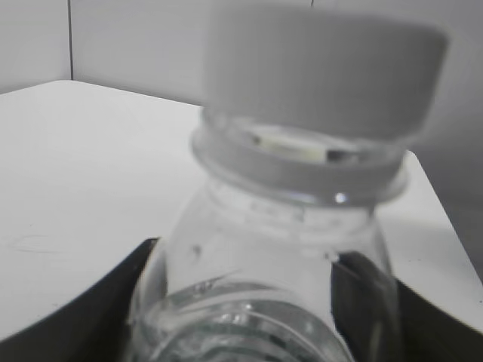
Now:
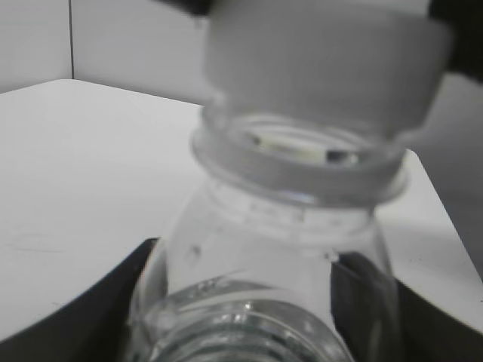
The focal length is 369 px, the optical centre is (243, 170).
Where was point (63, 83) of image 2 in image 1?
[61, 84]
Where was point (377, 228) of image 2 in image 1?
[377, 228]
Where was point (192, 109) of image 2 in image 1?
[192, 110]
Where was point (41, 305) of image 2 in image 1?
[39, 305]
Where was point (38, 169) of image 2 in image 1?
[36, 169]
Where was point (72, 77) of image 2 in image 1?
[71, 78]
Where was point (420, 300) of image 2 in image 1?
on the gripper
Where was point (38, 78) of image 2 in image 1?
[37, 78]
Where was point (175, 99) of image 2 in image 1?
[174, 100]
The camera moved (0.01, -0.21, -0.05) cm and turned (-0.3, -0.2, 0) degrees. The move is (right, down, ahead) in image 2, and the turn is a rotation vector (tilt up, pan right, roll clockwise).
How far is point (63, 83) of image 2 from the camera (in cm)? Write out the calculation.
Match in image 1: (61, 84)
Lens distortion: small
Without the rotation = (61, 84) rotated by (0.3, 0.2, 0) degrees = (62, 82)
Parallax in x = 62 − 63 = -1 px, too small to triangulate
Depth by eye ≈ 59.7 cm
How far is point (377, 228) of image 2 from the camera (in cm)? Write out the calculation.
Match in image 1: (377, 228)
Lens distortion: small
Without the rotation = (377, 228) rotated by (0.3, 0.2, 0) degrees = (378, 226)
Parallax in y = 226 − 228 = -2 px, too small to triangulate
Depth by eye ≈ 35.5 cm
